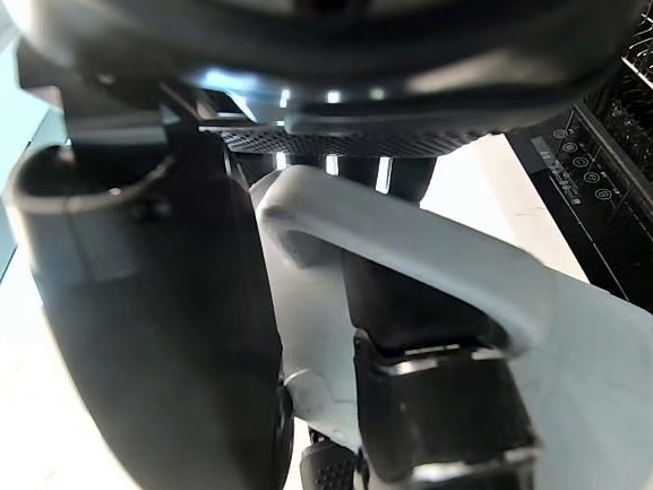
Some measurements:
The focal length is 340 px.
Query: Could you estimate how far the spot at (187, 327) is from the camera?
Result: 5.5 centimetres, roughly.
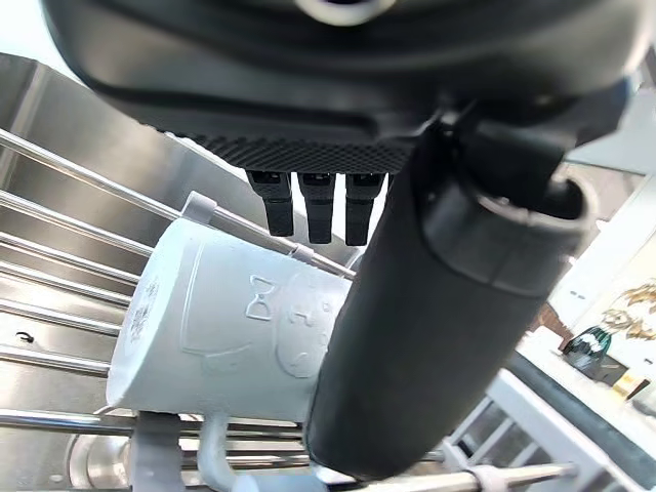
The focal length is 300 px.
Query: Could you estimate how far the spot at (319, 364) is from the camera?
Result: 11.8 centimetres, roughly.
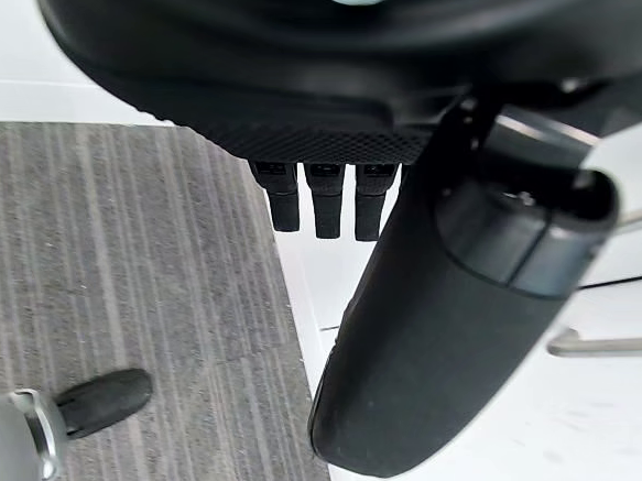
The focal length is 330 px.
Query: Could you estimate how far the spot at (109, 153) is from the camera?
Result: 56.4 centimetres, roughly.
